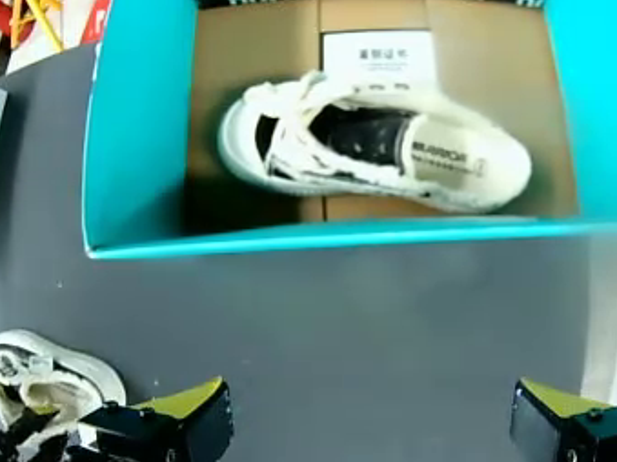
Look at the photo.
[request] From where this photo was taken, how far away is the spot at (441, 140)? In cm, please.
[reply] Around 30.5 cm.
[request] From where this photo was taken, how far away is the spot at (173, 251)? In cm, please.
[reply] Around 21.0 cm.
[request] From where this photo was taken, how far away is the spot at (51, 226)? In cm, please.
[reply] Around 40.8 cm.
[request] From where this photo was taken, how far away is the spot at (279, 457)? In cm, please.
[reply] Around 34.9 cm.
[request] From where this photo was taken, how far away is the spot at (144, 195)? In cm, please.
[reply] Around 29.2 cm.
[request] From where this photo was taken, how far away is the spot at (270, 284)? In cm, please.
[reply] Around 35.7 cm.
